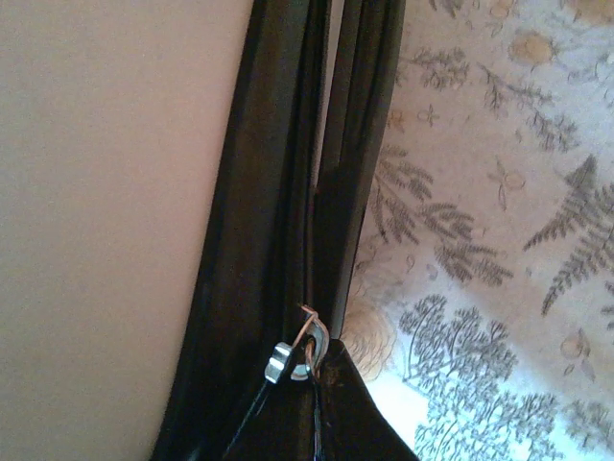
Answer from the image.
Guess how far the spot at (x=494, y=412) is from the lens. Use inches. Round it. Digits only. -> 6
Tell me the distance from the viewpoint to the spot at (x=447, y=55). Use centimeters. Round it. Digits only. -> 18
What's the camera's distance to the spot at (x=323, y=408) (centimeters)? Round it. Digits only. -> 6
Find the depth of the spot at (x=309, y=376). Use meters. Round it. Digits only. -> 0.07
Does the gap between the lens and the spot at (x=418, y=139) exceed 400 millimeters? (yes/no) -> no
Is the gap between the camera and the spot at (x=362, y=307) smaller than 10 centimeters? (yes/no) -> no
